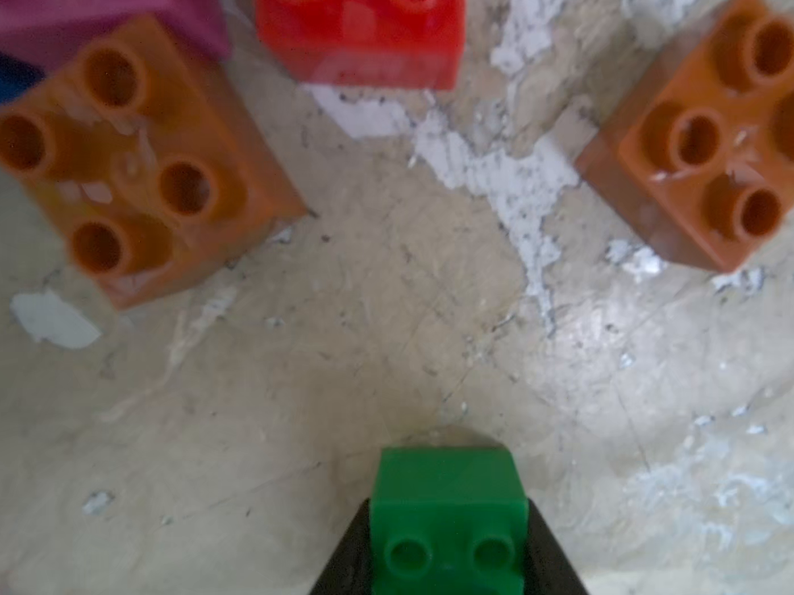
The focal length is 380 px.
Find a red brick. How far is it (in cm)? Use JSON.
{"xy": [364, 22], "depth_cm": 5.8}
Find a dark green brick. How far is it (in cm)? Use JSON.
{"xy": [448, 561], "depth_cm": 7.7}
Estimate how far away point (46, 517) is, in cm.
9.3
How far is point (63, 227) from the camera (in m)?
0.061
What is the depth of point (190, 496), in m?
0.094
